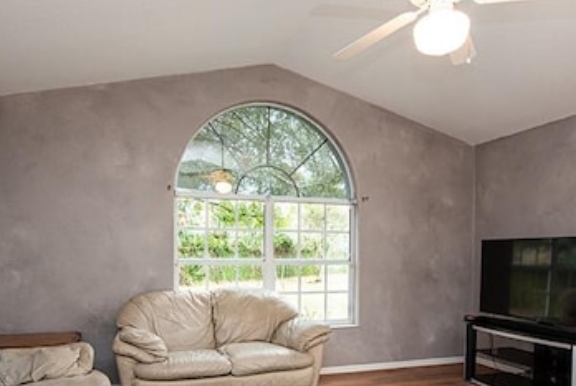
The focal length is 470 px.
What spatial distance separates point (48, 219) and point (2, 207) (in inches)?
14.6

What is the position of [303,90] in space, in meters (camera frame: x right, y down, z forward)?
(0.14, -1.00, 4.92)

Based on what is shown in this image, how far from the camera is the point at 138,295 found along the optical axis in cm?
387

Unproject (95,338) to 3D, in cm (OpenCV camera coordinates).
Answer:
(-170, 128, 388)

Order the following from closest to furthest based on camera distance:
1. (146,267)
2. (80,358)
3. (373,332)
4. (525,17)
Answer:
(80,358) < (525,17) < (146,267) < (373,332)

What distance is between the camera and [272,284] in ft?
15.2

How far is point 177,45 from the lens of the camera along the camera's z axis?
3.77m

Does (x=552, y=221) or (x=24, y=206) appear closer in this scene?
(x=24, y=206)

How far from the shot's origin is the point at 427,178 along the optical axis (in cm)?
532

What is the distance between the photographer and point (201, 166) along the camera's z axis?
450 centimetres

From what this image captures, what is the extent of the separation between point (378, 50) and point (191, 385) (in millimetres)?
3006

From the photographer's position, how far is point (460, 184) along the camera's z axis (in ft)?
18.0

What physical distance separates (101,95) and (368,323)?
3402 mm

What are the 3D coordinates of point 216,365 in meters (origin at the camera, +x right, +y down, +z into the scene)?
(-0.52, 1.23, 3.18)

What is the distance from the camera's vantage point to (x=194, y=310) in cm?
389

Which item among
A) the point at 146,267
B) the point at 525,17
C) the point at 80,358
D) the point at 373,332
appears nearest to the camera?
the point at 80,358

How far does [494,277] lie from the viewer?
15.2ft

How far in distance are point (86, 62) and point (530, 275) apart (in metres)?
4.13

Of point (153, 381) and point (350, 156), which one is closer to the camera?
point (153, 381)

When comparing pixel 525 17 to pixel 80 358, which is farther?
pixel 525 17

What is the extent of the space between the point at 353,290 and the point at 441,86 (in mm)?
2128

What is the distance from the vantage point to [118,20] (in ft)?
10.3

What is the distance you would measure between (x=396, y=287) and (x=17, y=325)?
12.1 feet
